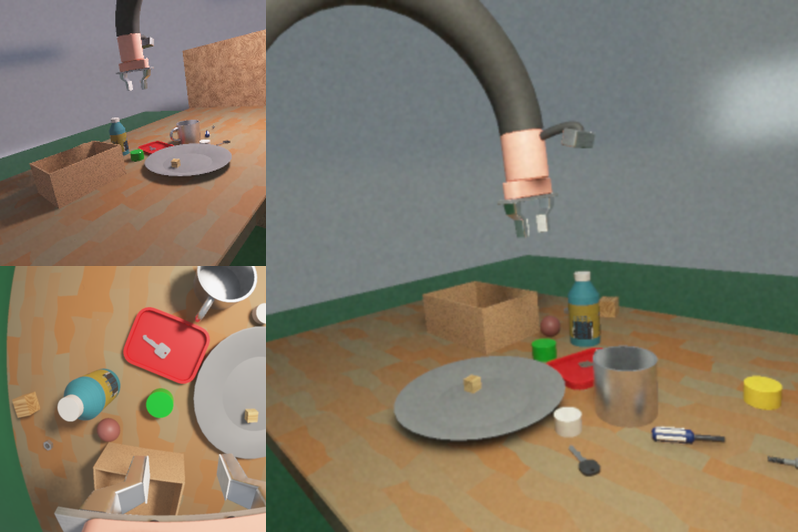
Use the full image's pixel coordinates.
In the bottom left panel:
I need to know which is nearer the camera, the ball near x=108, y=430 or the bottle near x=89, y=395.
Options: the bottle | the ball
the bottle

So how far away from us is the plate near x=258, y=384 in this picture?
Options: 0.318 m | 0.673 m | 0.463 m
0.318 m

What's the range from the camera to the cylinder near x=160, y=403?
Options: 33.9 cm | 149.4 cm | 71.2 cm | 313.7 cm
33.9 cm

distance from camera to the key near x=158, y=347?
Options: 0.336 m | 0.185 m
0.336 m

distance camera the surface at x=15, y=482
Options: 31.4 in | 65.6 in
65.6 in

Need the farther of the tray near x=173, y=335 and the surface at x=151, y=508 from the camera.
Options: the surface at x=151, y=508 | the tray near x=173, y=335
the surface at x=151, y=508

